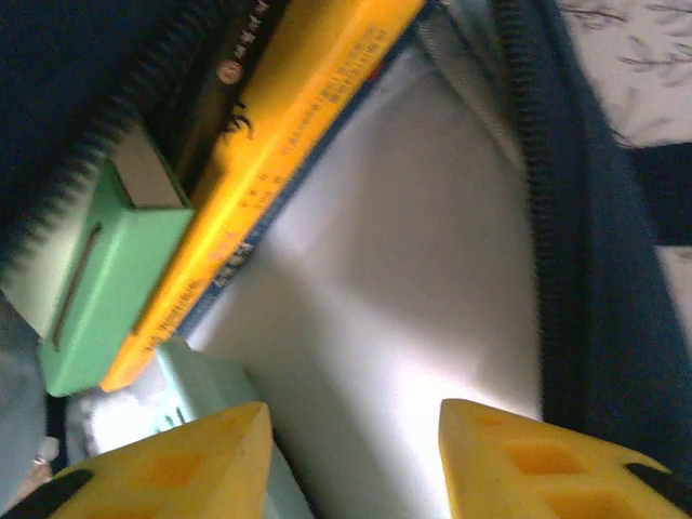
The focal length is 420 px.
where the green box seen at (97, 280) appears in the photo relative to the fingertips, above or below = Above.
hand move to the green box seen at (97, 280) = 67 mm to the left, 20 mm up, 29 mm forward.
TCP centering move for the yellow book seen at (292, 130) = 16 mm to the left, 56 mm up.
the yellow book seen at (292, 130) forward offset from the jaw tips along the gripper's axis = 45 mm.
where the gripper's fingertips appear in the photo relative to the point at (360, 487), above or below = Above.
